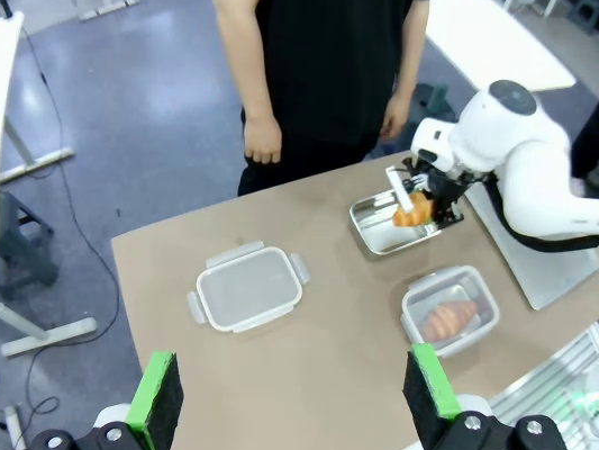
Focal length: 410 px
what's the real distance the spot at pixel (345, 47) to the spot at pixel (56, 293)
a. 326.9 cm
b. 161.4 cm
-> b.
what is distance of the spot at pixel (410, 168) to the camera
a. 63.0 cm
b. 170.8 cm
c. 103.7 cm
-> a.
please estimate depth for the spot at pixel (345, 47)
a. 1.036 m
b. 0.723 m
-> b.
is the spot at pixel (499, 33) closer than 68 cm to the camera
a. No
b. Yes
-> a.
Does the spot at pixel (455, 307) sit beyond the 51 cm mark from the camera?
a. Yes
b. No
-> a.
